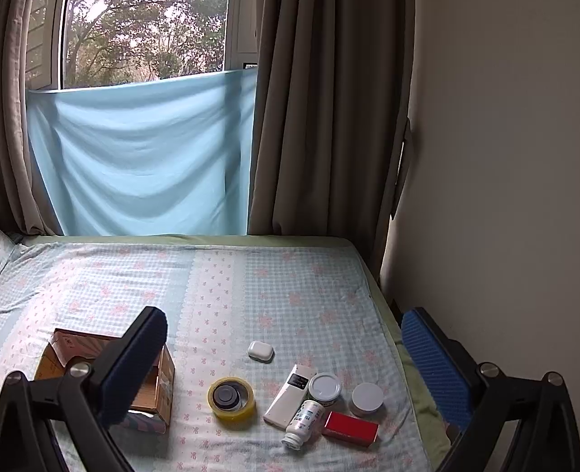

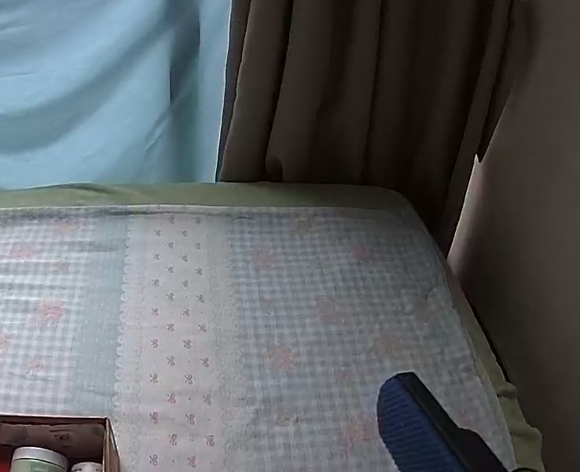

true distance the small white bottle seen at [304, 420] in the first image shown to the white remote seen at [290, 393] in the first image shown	9cm
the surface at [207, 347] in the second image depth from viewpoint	68cm
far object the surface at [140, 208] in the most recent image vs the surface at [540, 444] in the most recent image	the surface at [140, 208] in the most recent image
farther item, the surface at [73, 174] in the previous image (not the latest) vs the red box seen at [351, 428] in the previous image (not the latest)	the surface at [73, 174] in the previous image (not the latest)
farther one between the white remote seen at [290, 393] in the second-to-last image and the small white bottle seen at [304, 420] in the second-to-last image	the white remote
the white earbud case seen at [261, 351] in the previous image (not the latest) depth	62cm
